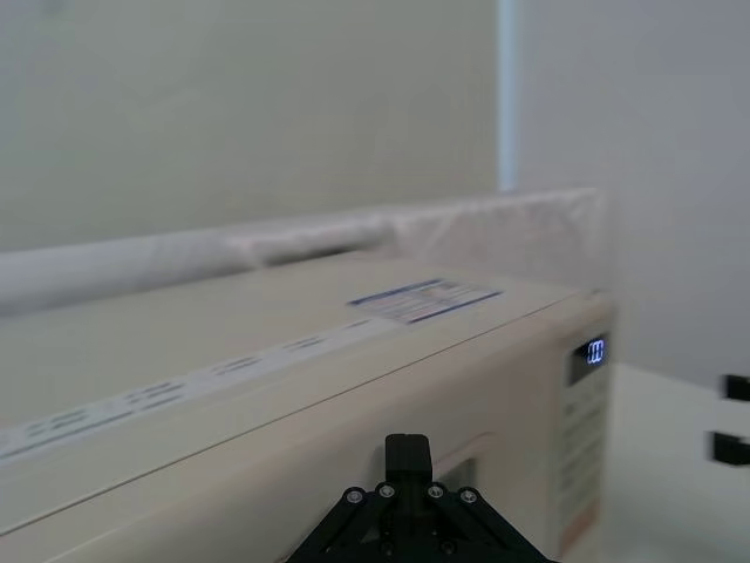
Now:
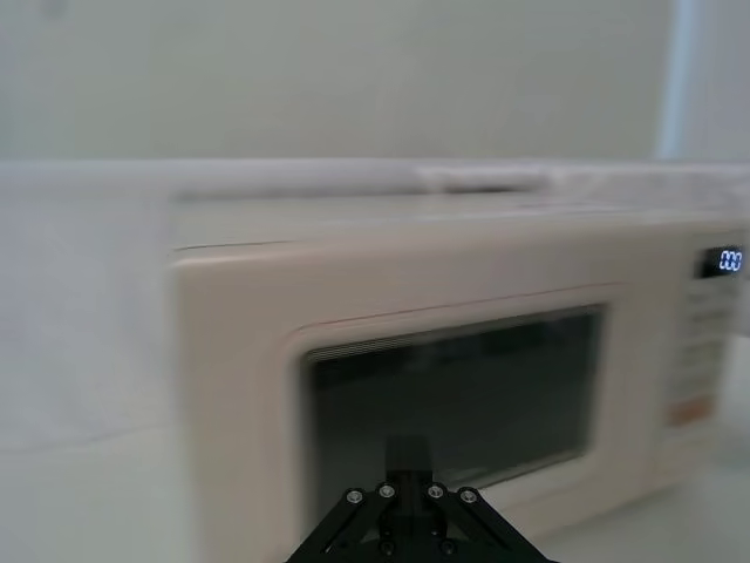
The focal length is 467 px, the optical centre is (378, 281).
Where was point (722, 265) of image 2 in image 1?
[590, 360]
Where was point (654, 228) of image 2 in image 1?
[516, 345]
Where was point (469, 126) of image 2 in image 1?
[296, 171]
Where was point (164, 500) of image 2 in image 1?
out of view
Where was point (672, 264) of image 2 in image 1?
[541, 382]
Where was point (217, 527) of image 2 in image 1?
out of view
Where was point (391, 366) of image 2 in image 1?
out of view
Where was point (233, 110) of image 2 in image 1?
out of view
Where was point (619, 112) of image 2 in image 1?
[457, 142]
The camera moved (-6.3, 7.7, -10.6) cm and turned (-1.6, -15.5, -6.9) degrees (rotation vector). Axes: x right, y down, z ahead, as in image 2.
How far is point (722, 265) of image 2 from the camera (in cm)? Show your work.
Match in image 1: (590, 360)
Lens distortion: small
Without the rotation = (590, 360) rotated by (1.6, 15.5, 6.9) degrees = (753, 397)
Parallax in y = 397 - 265 = 132 px
Pixels from centre = 397 - 281 = 116 px
Depth = (focal length * move down - pixels from centre * move ahead) / parallax = (467 * 7.7 - 116 * (-10.6)) / 132 = (3595.9 - (-1229.6)) / 132 = 4825.5 / 132 = 36.6 cm
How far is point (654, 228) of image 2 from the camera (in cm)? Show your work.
Match in image 1: (516, 345)
Lens distortion: small
Without the rotation = (516, 345) rotated by (1.6, 15.5, 6.9) degrees = (658, 365)
Parallax in y = 365 - 228 = 137 px
Pixels from centre = 365 - 281 = 84 px
Depth = (focal length * move down - pixels from centre * move ahead) / parallax = (467 * 7.7 - 84 * (-10.6)) / 137 = (3595.9 - (-890.4)) / 137 = 4486.3 / 137 = 32.7 cm
